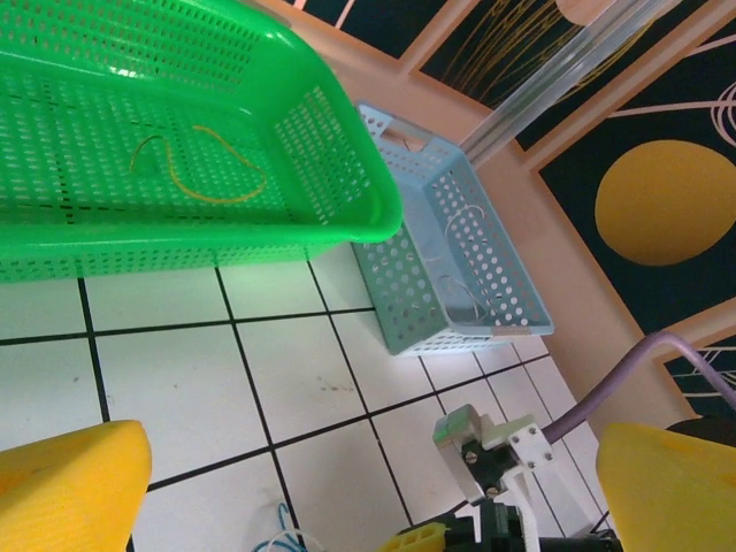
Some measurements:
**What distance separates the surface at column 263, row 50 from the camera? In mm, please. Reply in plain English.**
That's 457mm.

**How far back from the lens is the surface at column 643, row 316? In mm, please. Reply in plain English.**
654mm.

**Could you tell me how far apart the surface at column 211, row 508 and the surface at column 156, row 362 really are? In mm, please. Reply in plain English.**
The distance is about 99mm.

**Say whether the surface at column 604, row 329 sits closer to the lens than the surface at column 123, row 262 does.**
no

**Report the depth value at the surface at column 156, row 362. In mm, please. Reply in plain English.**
The surface at column 156, row 362 sits about 301mm away.

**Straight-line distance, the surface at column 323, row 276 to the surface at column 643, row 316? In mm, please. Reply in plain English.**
~492mm

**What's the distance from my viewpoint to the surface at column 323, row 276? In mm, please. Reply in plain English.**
449mm or so.

